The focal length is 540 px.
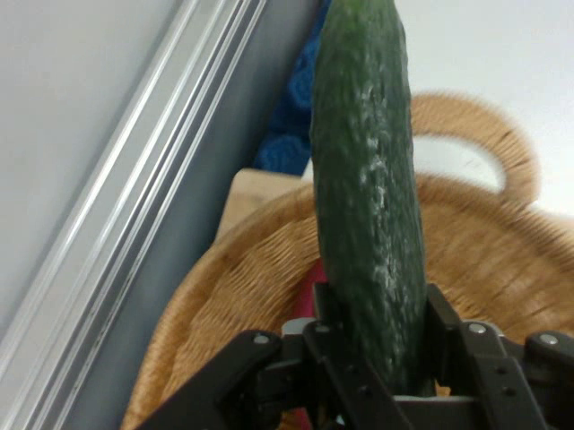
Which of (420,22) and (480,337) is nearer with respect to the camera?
(480,337)

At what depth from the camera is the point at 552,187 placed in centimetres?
38.2

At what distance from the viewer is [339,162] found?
152 millimetres

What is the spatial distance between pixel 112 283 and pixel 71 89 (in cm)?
17.5

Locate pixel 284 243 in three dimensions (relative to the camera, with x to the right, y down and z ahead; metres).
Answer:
(-0.002, 0.018, 0.335)

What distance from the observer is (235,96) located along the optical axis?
25.32 inches

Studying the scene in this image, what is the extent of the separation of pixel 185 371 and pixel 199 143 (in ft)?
1.007

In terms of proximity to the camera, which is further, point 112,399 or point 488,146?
point 112,399

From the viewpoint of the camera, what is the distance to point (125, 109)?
531 mm

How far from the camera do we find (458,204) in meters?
0.321

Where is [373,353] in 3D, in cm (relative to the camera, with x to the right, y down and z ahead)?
(2.3, 3.8, 14.7)

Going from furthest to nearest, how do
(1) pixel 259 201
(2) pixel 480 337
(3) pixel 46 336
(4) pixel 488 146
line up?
1. (3) pixel 46 336
2. (1) pixel 259 201
3. (4) pixel 488 146
4. (2) pixel 480 337

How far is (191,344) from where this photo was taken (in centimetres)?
32.5

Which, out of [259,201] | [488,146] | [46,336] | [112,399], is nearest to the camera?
[488,146]

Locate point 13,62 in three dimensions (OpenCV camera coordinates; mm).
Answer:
(-206, -115, 411)

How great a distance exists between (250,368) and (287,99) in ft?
1.963

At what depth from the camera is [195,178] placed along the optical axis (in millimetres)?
609

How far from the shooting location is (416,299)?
15.4cm

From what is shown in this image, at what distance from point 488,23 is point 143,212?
34.4cm

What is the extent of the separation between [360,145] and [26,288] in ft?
1.386

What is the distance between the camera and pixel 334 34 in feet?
0.521

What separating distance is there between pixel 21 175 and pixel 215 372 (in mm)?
383

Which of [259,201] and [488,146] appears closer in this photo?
[488,146]
